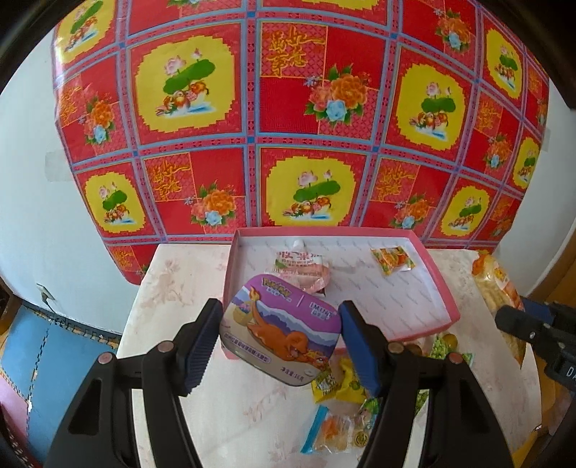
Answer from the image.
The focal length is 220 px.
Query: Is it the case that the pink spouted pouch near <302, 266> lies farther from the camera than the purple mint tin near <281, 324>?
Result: Yes
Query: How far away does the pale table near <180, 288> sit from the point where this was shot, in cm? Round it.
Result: 25 centimeters
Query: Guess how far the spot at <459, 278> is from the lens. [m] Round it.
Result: 0.27 meters
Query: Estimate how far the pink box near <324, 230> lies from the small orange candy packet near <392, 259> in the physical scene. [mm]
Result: 106 millimeters
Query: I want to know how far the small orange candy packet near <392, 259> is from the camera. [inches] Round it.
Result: 11 inches
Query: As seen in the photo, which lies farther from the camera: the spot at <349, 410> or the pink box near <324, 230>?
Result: The pink box near <324, 230>
